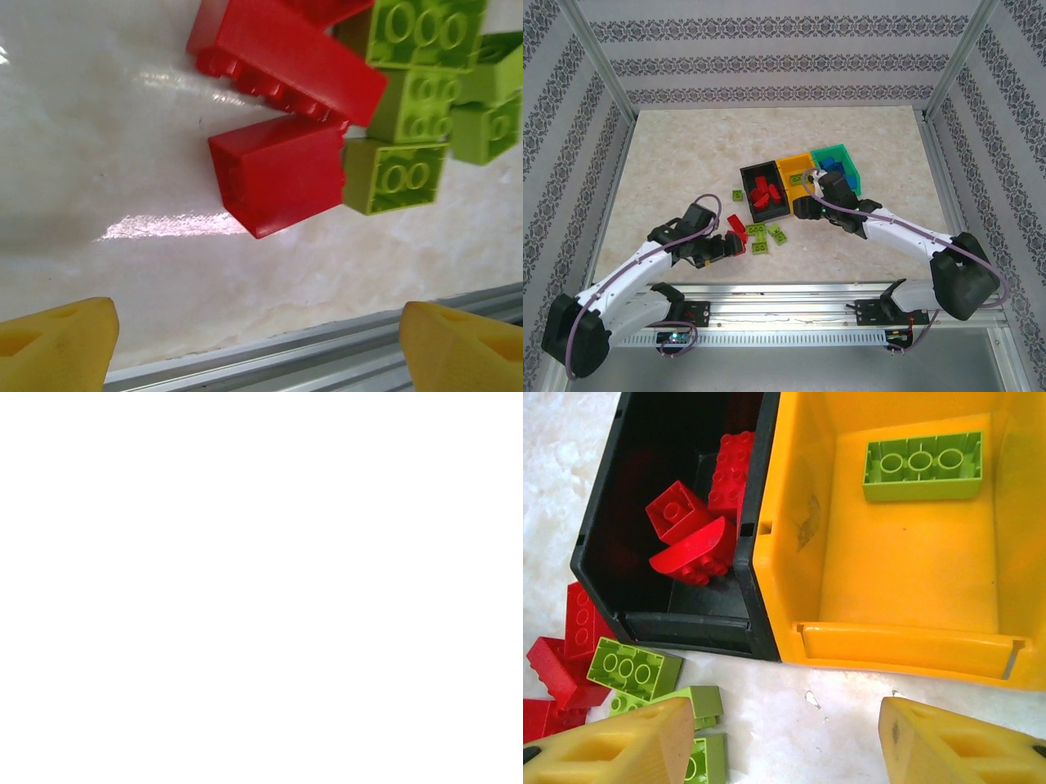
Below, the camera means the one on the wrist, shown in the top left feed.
Estimate depth: the longer red brick located at (286,65). Use centimetres. Format: JSON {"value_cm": 9.6}
How long would a straight line from the longer red brick located at (286,65) to pixel (181,294) be (centimetres)? Format: JSON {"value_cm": 10.4}
What's the range from the camera to pixel (414,59) (centimetres)? Format: JSON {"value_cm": 13.2}
Of the two, pixel (146,277) and pixel (166,42), which one is farther back? Format: JSON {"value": "pixel (146,277)"}
how far away is pixel (289,193) from the camera in this shot
Use centimetres. Format: JSON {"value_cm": 11.2}
Report the depth value at pixel (205,169). Use centimetres. Format: JSON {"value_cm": 12.9}
please estimate depth for pixel (512,204)
Use centimetres. Format: JSON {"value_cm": 25.3}
Where along the depth axis is pixel (181,294), counting from the camera (centimetres)? Format: JSON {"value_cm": 14.3}
